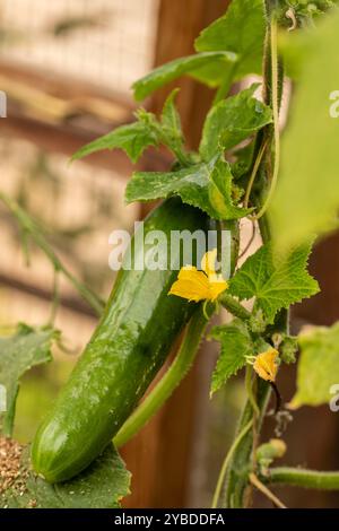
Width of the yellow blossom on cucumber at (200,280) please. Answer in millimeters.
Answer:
about 30 millimeters
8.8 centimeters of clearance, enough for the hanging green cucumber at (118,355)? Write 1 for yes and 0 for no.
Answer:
1
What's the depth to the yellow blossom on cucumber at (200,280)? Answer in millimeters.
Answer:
about 842 millimeters
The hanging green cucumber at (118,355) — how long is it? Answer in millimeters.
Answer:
about 197 millimeters
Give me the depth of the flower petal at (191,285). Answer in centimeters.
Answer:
about 85 centimeters
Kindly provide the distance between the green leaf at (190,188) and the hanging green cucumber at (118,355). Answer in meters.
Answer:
about 0.12 meters
